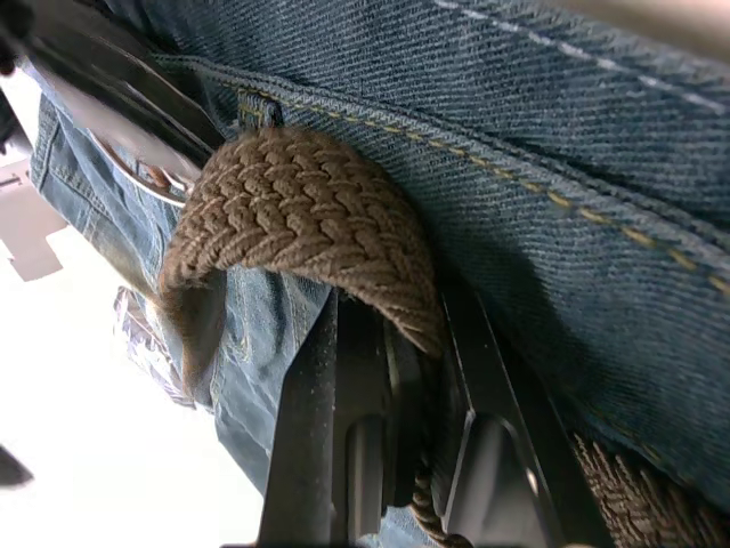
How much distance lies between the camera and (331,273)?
2.43 inches

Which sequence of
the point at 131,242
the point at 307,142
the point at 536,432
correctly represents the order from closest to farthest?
the point at 536,432 < the point at 307,142 < the point at 131,242

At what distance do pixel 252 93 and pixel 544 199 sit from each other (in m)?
0.062

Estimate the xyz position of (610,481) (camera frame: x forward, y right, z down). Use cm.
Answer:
(7.3, 4.1, 3.4)

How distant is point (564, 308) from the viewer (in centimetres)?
6.9

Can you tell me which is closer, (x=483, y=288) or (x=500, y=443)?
(x=500, y=443)

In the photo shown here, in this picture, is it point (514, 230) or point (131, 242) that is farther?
point (131, 242)

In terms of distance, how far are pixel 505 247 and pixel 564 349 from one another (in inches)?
0.78

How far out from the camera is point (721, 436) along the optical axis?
60 millimetres

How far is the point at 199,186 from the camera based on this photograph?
0.077 m

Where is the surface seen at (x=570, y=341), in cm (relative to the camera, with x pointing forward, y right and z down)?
(7.1, 3.3, 1.1)

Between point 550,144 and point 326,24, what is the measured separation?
4.1 cm

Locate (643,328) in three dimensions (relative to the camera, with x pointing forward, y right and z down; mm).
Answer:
(62, 39, 8)

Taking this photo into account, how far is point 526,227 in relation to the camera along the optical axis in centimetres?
6.7

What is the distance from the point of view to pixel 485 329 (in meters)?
0.067

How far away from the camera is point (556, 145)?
6.1 centimetres

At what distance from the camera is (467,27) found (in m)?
0.061

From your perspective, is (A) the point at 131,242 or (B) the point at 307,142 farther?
(A) the point at 131,242

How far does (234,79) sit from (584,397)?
9.0 cm

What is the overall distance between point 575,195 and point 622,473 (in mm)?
46

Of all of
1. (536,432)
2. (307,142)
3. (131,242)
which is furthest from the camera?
(131,242)

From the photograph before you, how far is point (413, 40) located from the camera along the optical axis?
0.067 meters
